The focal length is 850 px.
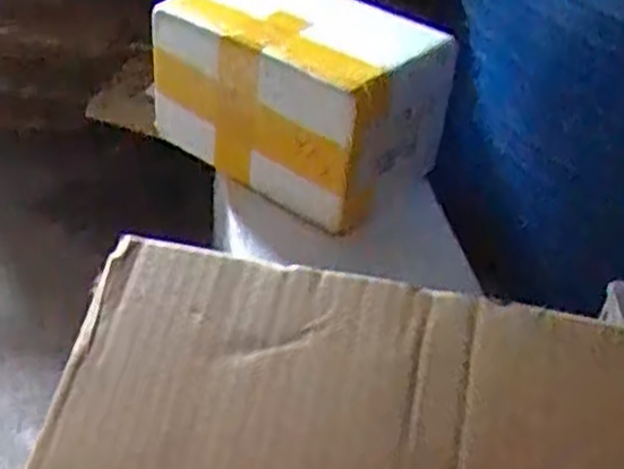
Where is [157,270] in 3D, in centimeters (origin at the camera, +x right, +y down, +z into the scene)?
(-7.5, 1.7, 41.2)

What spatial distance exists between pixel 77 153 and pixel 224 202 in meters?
0.354

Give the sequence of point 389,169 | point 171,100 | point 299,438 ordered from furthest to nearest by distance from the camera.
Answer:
1. point 171,100
2. point 389,169
3. point 299,438

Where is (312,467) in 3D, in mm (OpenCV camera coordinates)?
(0, 97, 355)

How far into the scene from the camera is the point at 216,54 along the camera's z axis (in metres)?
0.911

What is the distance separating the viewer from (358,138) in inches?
33.38

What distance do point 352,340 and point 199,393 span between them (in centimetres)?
7.3

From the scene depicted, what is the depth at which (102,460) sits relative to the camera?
1.181ft

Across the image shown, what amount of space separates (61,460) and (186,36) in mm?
632

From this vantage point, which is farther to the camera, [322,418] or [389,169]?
[389,169]

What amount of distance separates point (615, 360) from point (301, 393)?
0.457ft

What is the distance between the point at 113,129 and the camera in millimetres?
1124

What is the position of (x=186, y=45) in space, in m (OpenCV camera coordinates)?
(-0.137, -0.206, 0.922)

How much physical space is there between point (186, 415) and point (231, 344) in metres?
0.038

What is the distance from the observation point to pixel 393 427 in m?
0.362

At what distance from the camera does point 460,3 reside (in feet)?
3.395

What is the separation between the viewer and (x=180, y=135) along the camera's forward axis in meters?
1.057

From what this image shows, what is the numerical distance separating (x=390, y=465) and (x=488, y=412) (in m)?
0.049

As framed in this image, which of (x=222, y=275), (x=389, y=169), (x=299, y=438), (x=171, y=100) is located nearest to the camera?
(x=299, y=438)

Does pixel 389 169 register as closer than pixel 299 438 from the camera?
No

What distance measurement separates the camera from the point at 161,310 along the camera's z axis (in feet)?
1.304

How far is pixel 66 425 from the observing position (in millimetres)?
373

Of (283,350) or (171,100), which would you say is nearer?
(283,350)
